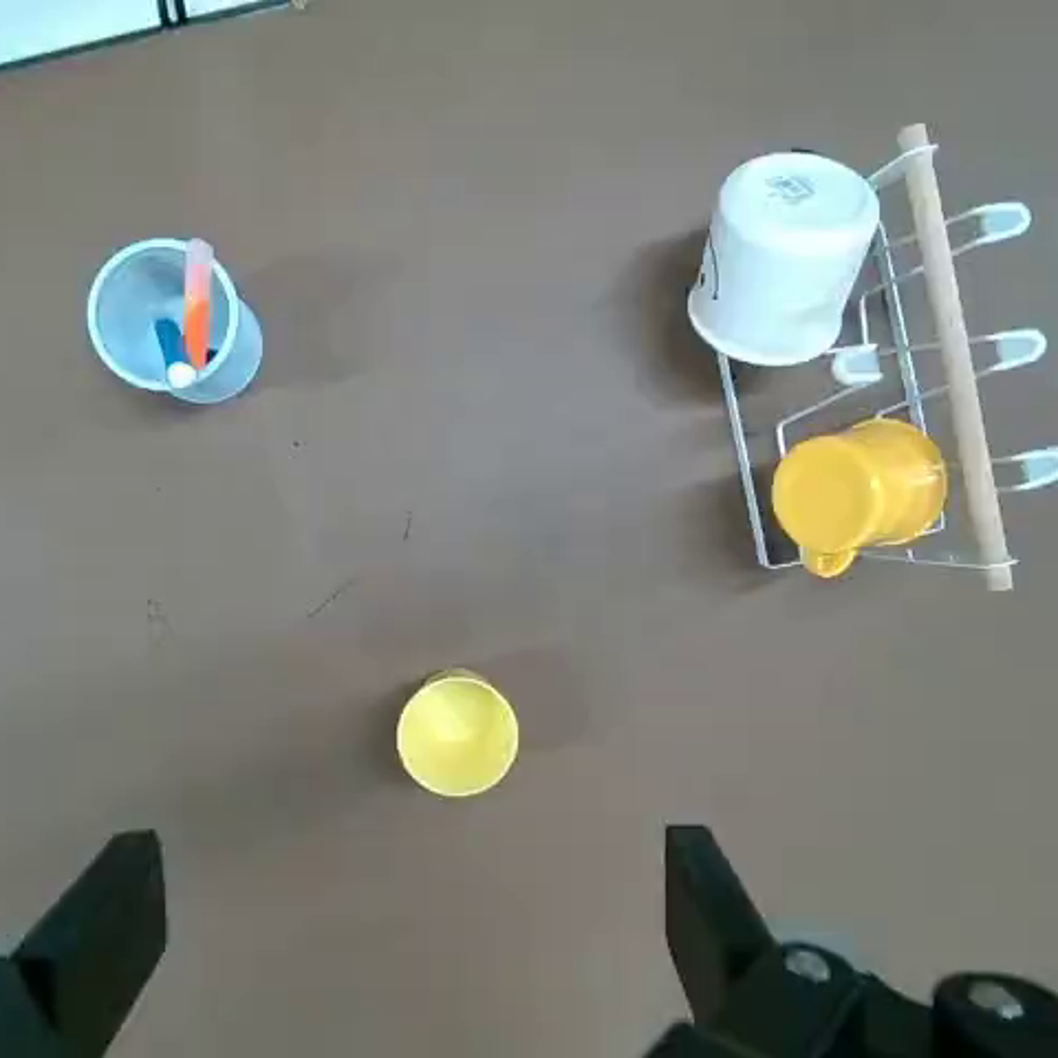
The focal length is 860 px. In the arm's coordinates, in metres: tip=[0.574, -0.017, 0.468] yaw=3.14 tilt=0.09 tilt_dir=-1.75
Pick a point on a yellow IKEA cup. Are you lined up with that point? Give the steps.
Yellow IKEA cup: pixel (865, 486)
Spot straight below the gripper: (448, 590)
Offset right in the image: about 0.223 m
Offset up in the image: about 0.069 m
Image right, in the arm's axes = (cos(yaw), sin(yaw)) = (cos(3.14), sin(3.14)) = (-1.000, 0.002)
Image up, in the arm's axes = (-sin(yaw), cos(yaw)) = (-0.002, -1.000)
Move = offset right * image right + offset up * image up = 0.223 * (-1.000, 0.002) + 0.069 * (-0.002, -1.000) = (-0.223, -0.069) m
New position = tip + move = (0.574, -0.017) + (-0.223, -0.069) = (0.351, -0.086) m
Length of the move = sqrt((-0.223)^2 + (-0.069)^2) = 0.233 m
Lined up (within 0.02 m)? 0.233 >= 0.02, so no
